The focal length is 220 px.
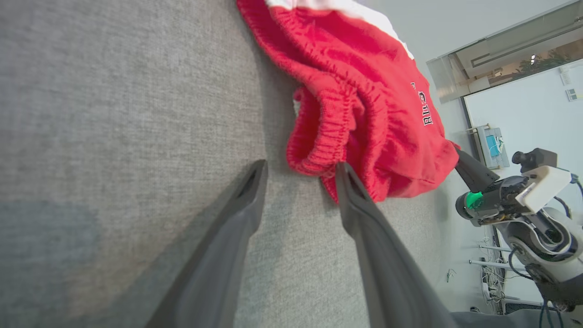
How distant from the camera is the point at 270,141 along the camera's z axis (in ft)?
0.35

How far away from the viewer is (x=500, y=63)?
106.79 inches

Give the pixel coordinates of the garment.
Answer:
(364, 100)

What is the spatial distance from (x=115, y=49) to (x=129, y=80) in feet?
0.04

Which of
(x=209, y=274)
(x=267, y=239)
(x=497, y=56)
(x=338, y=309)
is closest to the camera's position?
(x=209, y=274)

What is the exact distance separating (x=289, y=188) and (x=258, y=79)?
5.6cm

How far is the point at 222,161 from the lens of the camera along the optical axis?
9.0 cm

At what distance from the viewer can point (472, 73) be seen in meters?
2.96

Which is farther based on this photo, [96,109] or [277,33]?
[277,33]

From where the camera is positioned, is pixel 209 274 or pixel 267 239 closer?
pixel 209 274

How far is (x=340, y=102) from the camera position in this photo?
0.10 meters

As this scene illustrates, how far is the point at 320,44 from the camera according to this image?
111mm

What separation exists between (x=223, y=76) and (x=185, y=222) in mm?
62

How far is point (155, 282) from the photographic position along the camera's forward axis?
69 millimetres

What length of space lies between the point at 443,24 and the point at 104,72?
1.09 meters

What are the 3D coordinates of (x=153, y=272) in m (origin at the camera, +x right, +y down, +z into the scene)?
(-0.044, 0.037, 0.069)

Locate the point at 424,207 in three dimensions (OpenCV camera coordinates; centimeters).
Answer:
(15.7, 5.9, 25.5)

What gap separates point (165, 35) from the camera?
0.08 metres
